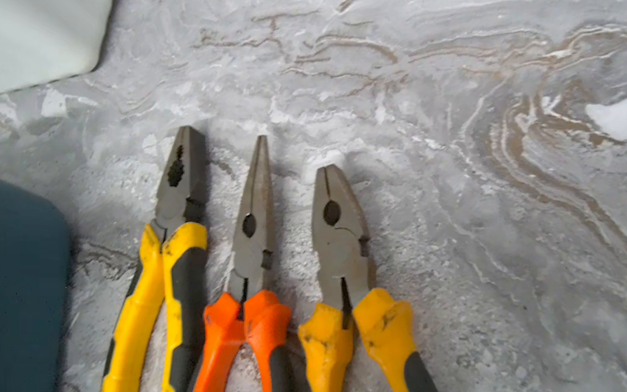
Q1. The spot at (379, 120): more than 20 inches from the lens or not? Return a boolean.
A1. false

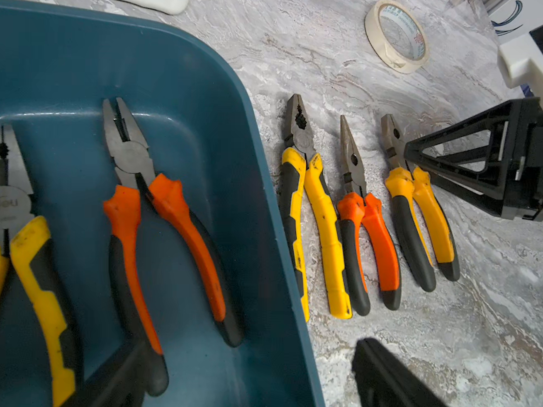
Q2. The spot at (72, 340): more than 7.9 inches from the lens or not? Return a boolean.
A2. false

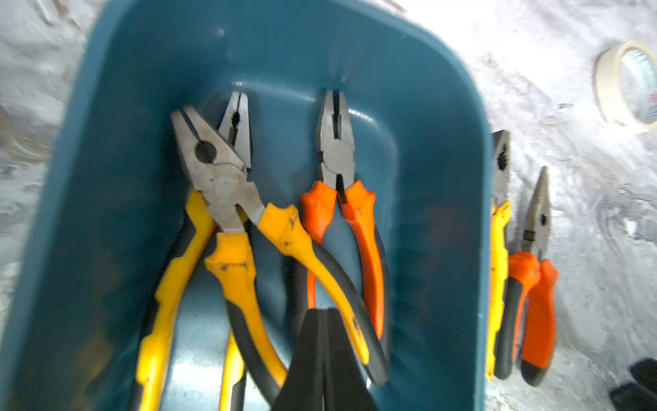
Q3. The spot at (389, 105): more than 3 inches from the lens or not? Return a boolean.
A3. true

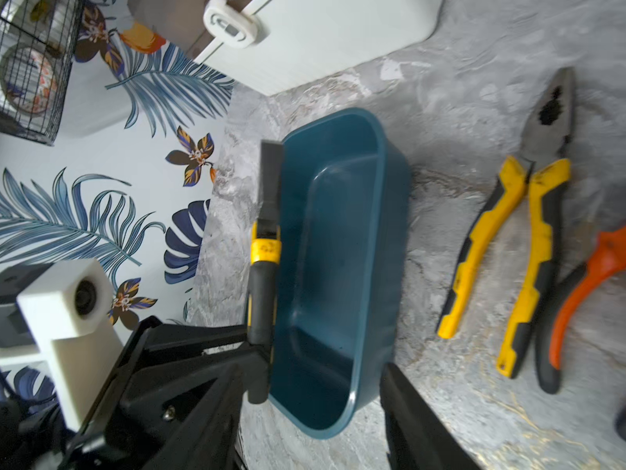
Q4. The spot at (497, 113): more than 4.5 inches from the lens or not? Return a boolean.
A4. true

